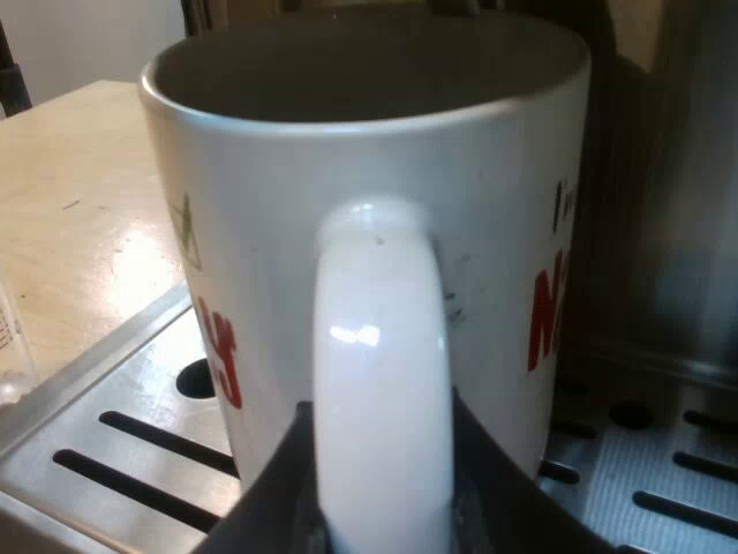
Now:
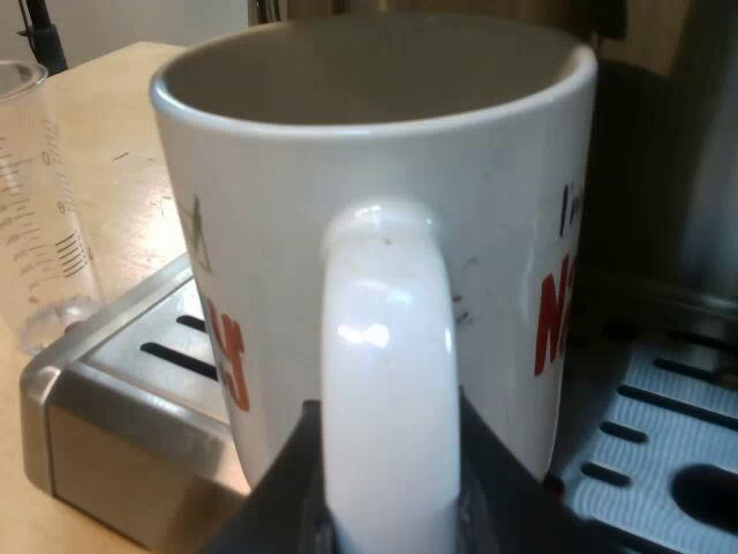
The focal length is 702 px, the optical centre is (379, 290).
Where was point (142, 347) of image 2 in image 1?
[52, 456]
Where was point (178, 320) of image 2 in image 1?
[98, 417]
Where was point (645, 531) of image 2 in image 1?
out of view
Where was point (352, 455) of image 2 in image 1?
moved
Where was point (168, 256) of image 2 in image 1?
[115, 319]
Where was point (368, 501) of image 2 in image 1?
moved
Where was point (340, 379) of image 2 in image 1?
moved
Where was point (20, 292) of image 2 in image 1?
out of view
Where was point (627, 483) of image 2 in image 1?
out of view
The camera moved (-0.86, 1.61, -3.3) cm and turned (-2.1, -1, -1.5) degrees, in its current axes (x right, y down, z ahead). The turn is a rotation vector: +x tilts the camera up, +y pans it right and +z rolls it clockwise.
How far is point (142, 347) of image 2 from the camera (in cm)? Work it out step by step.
Same point in image 1: (52, 456)
Lens distortion: small
Without the rotation = (52, 456) rotated by (2.1, 1, 1.5) degrees = (65, 420)
Parallax in x = 65 - 142 = -77 px
Pixels from centre = 65 - 379 = -314 px
Depth = (focal length * move right - pixels from centre * move ahead) / parallax = (702 * (-0.86) - (-314) * (-3.3)) / (-77) = (-603.72 - 1036.2) / (-77) = -1639.92 / (-77) = 21.3 cm
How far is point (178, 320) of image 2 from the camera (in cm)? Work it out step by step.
Same point in image 1: (98, 417)
Lens distortion: small
Without the rotation = (98, 417) rotated by (2.1, 1, 1.5) degrees = (111, 383)
Parallax in x = 111 - 178 = -67 px
Pixels from centre = 111 - 379 = -268 px
Depth = (focal length * move right - pixels from centre * move ahead) / parallax = (702 * (-0.86) - (-268) * (-3.3)) / (-67) = (-603.72 - 884.4) / (-67) = -1488.12 / (-67) = 22.2 cm
